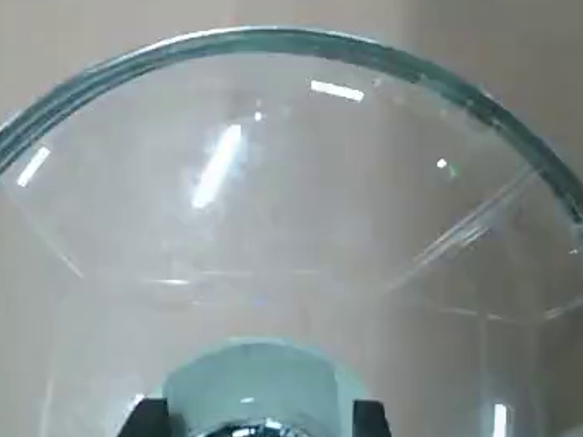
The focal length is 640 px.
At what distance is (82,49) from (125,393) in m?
0.223

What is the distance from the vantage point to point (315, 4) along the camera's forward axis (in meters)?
0.379

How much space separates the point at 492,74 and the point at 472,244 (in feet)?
0.342

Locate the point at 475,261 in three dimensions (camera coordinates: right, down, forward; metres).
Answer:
(0.103, 0.024, 0.356)

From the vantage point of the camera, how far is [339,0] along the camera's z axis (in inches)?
14.85

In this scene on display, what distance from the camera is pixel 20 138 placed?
0.194 metres

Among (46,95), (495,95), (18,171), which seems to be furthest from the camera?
(495,95)

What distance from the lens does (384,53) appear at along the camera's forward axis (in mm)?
196

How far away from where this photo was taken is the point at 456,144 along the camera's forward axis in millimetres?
349

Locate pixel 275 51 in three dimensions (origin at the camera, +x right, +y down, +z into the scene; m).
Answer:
(-0.005, -0.053, 0.201)

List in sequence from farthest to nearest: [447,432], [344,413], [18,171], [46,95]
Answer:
[447,432] → [18,171] → [46,95] → [344,413]

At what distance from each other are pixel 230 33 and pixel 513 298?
233 millimetres

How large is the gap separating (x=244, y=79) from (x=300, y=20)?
0.572 ft

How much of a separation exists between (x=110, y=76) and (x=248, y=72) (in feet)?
0.161

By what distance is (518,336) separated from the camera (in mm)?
349

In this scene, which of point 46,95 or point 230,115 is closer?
point 46,95

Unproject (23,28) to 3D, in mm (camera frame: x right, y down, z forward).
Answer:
(-169, -120, 401)

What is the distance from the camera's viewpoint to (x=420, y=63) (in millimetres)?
194

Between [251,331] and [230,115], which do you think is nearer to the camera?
[230,115]

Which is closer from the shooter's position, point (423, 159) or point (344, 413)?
point (344, 413)

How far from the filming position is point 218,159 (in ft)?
0.829

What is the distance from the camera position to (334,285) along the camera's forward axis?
35.9 cm

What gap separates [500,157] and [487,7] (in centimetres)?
19.0
